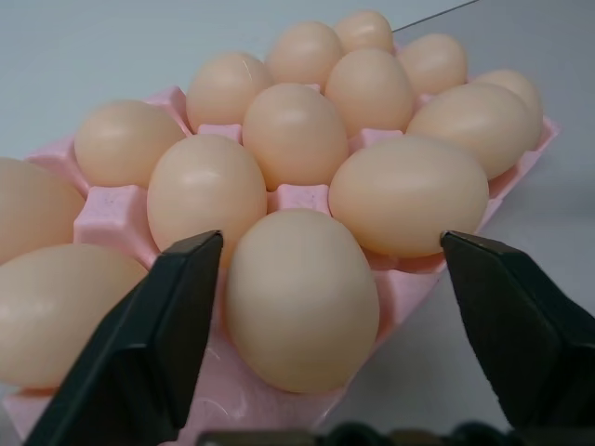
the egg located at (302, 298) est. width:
39mm
